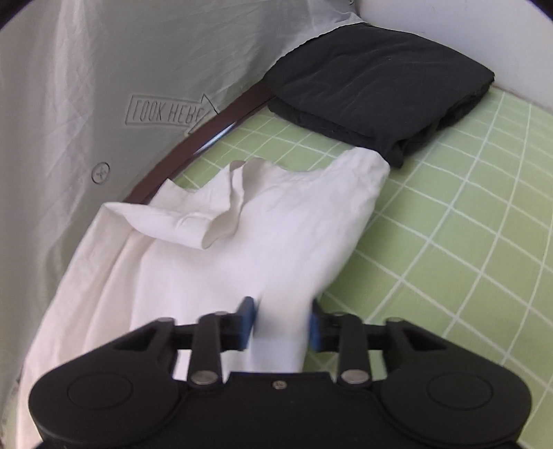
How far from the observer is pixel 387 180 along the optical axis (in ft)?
0.668

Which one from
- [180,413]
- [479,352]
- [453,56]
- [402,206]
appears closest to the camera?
[180,413]

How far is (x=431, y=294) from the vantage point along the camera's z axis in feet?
0.457

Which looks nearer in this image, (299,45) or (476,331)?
(476,331)

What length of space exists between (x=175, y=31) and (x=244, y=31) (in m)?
0.099

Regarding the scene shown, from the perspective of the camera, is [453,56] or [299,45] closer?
[453,56]

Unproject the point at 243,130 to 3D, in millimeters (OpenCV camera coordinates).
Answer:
(-58, -161, 354)

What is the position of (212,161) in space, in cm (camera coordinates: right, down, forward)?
(-9.6, -10.7, 33.3)

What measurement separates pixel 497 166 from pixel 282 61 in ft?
1.011

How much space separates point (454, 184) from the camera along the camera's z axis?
0.176 m

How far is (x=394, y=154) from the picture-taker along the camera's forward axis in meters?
0.189

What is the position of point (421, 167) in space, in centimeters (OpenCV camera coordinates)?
(12.2, -6.3, 19.8)

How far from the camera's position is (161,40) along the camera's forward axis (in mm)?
215

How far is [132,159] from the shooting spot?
0.919 ft

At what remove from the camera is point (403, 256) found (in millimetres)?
161

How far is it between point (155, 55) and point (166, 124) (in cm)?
9.7

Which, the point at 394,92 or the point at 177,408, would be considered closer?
the point at 177,408

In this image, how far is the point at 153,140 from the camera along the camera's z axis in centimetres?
28.7

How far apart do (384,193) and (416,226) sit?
41 millimetres

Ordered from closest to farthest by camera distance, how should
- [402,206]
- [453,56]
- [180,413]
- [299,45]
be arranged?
1. [180,413]
2. [402,206]
3. [453,56]
4. [299,45]

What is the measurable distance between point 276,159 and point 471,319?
242 millimetres

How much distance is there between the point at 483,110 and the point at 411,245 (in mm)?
227

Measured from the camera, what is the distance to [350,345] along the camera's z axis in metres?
0.073
